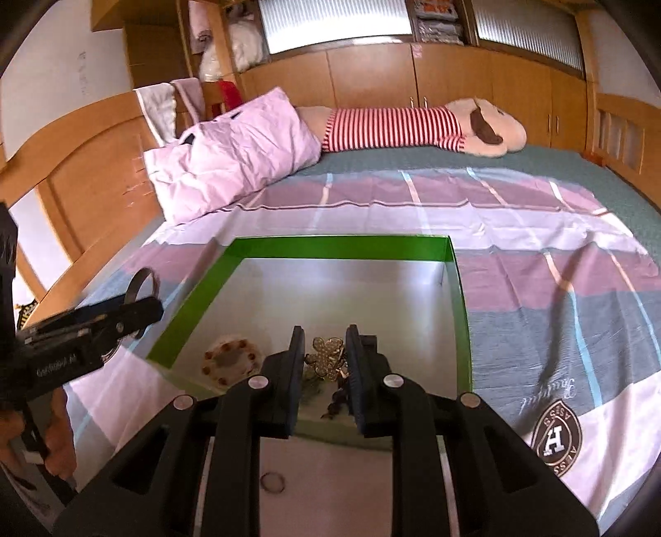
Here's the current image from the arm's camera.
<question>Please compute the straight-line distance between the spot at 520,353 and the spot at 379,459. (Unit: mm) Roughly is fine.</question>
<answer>175 millimeters.</answer>
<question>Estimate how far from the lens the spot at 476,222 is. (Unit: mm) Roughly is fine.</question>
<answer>386 millimeters.</answer>
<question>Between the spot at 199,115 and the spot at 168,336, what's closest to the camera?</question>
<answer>The spot at 168,336.</answer>
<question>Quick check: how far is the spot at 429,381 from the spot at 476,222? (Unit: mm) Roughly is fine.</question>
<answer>309 millimeters.</answer>
